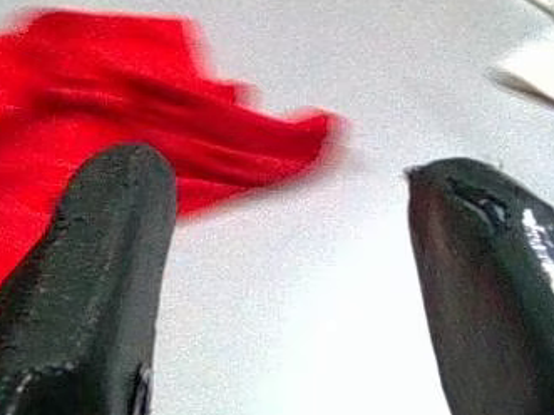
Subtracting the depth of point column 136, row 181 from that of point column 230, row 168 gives 25.8 centimeters.
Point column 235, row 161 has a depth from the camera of 34.3 centimeters.
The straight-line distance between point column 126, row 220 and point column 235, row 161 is 27.0 centimeters.
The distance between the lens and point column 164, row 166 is 9.1 centimeters.
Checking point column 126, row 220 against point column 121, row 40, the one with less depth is point column 126, row 220.
